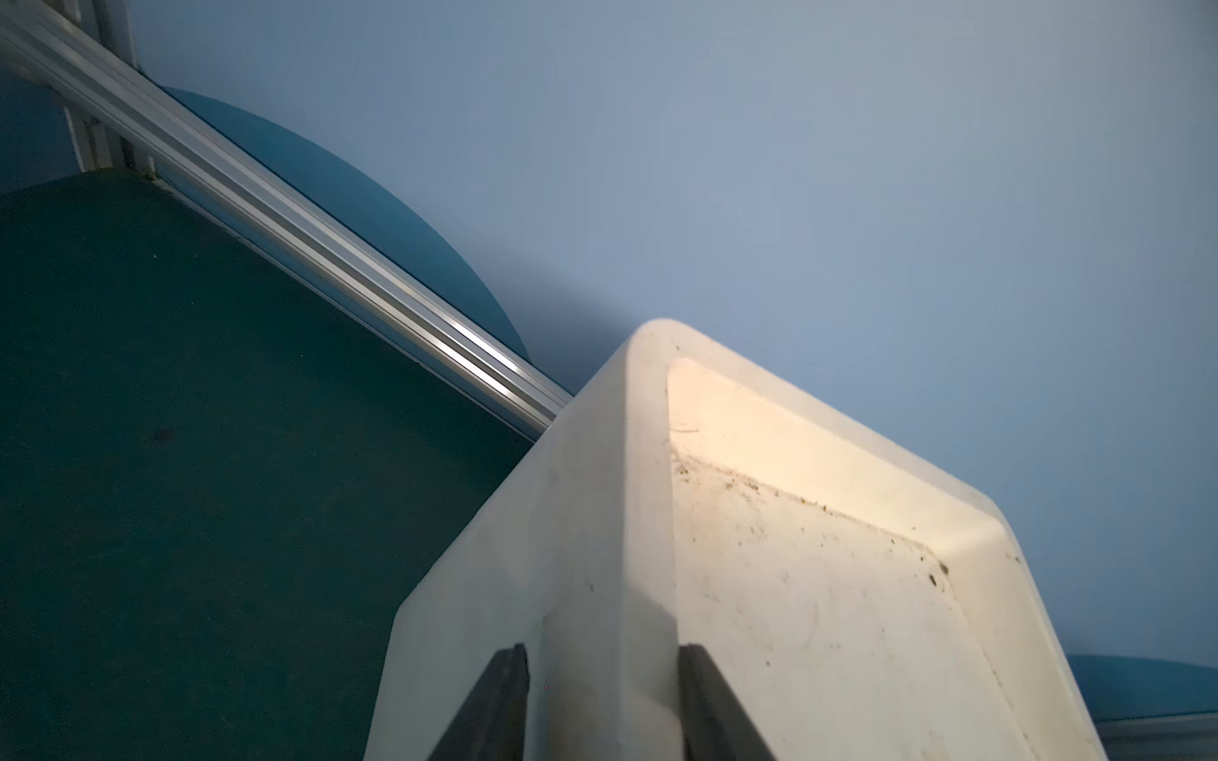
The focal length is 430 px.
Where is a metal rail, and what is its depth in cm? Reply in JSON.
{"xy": [154, 125], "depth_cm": 28.3}
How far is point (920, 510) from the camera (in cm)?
21.0
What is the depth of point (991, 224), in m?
0.247
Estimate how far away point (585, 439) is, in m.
0.124
